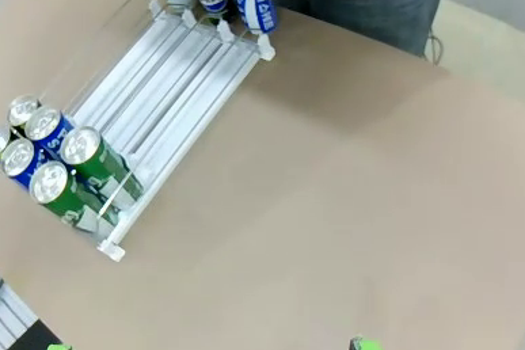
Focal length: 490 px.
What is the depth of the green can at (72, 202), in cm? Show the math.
Physical size ~ 4.5 cm
Edges: (60, 216), (85, 188)
Apparent size = sqrt((85 - 60)**2 + (216 - 188)**2) = 38 px
Depth = focal length * physical size / apparent size = 490 * 4.5 / 38 = 58.0 cm
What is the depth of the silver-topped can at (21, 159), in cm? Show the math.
Physical size ~ 4.8 cm
Edges: (9, 177), (33, 145)
Apparent size = sqrt((33 - 9)**2 + (177 - 145)**2) = 40 px
Depth = focal length * physical size / apparent size = 490 * 4.8 / 40 = 58.8 cm
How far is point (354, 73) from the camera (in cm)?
65.9
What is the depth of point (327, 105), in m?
0.649
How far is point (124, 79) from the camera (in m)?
0.765
